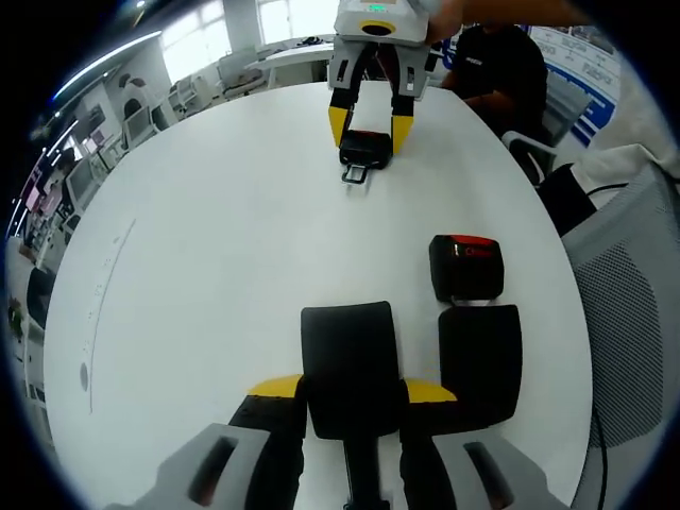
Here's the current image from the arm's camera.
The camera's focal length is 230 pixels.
What's the distance from my viewpoint to the surface at (505, 155)? Answer in cm.
23.7
Depth estimate for the surface at (480, 226), please. Answer in cm.
17.4
Give the depth of the surface at (184, 354) relative to the camera. Answer in cm.
12.5
In this picture, how far from the camera is the surface at (277, 350)? Answer in cm.
13.1
How far into the scene is the surface at (451, 130), counting from the camera? Answer in cm.
26.0
